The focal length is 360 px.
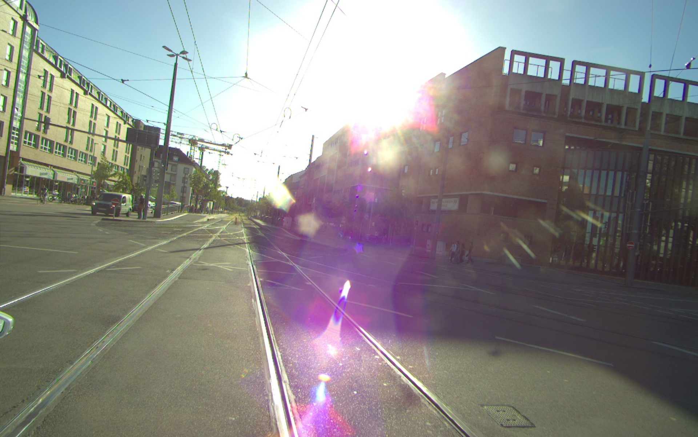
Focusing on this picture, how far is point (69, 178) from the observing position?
2204 inches

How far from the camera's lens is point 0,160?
136 ft

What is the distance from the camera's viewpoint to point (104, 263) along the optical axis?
316 inches

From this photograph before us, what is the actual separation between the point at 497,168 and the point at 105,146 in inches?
2830

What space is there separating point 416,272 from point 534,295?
452 cm

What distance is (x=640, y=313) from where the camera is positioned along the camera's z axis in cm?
1157

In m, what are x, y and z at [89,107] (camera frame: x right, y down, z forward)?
(-44.32, -19.62, 60.83)

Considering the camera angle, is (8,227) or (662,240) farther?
(662,240)

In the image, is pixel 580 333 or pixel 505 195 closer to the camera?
pixel 580 333

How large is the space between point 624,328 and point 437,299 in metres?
4.39

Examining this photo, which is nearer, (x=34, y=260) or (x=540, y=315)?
(x=34, y=260)

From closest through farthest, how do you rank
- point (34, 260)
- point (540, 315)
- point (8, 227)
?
point (34, 260), point (540, 315), point (8, 227)

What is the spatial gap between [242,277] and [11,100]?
169ft

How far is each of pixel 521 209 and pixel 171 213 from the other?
37.5 metres

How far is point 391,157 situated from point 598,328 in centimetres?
5282

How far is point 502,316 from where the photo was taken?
8.01 metres

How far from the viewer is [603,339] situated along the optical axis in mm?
7042

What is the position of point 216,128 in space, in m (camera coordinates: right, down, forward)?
(-6.93, -4.98, 18.54)

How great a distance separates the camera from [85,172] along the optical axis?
62.3 m

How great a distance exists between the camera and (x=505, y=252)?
115 feet

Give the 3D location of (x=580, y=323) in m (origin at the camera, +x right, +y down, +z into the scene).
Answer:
(5.42, 2.15, 8.48)

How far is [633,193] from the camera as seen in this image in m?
28.7

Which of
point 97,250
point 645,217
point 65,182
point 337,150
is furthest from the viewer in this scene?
point 337,150
